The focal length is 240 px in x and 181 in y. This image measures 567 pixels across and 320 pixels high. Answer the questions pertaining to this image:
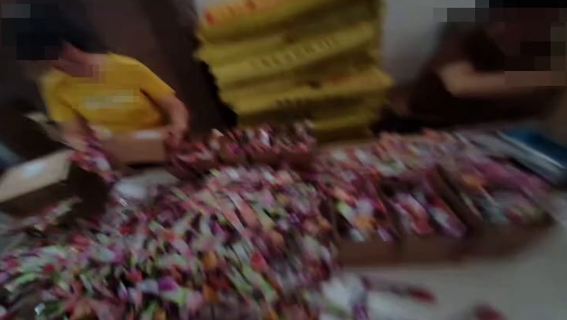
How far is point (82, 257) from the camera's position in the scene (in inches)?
21.95

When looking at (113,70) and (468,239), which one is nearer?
(468,239)

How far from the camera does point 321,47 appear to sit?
128.1cm

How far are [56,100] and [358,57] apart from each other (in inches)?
58.00

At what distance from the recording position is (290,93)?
4.812 ft

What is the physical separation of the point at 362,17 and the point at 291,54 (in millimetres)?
374

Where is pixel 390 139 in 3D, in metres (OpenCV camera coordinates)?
(0.398, -0.106, 1.041)

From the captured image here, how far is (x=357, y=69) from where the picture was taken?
4.885 feet

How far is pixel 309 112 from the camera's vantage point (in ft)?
5.401

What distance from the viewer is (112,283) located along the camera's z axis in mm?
501

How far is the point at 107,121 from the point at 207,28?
0.786 meters

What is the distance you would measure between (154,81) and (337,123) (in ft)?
3.991

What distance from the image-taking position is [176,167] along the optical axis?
860 millimetres

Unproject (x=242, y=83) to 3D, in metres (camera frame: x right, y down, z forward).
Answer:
(-0.247, -0.585, 1.387)

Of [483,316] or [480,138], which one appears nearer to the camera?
[483,316]

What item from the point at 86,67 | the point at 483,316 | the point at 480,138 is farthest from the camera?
the point at 480,138

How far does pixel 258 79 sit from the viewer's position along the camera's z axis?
1.353 m

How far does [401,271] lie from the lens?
59.2 centimetres

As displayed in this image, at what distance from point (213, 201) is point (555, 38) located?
97.6 centimetres

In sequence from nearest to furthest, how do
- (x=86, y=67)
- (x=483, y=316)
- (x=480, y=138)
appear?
(x=483, y=316) → (x=86, y=67) → (x=480, y=138)

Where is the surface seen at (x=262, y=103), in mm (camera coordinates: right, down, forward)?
(-139, -462, 1490)

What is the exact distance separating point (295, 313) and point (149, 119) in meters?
0.974

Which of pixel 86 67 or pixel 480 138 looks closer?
pixel 86 67
